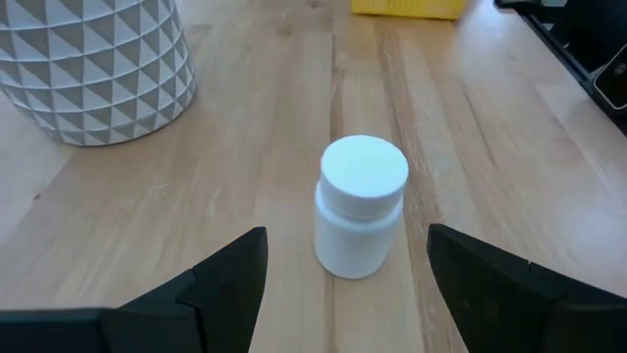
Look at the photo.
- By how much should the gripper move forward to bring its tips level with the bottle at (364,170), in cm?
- Something like 3.2 centimetres.
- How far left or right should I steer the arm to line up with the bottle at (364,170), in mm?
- Best guess: 10 millimetres right.
